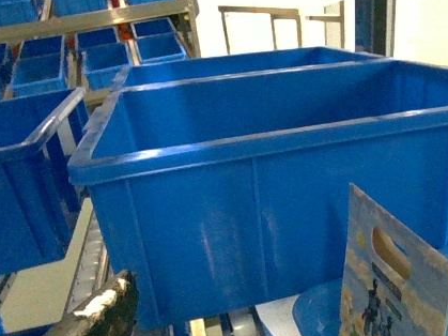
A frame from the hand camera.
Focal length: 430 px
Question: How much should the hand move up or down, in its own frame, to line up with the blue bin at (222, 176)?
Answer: Down by 9.8 cm.

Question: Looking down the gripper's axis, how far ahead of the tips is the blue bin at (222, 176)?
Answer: About 22.3 cm.

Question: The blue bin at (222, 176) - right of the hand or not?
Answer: No

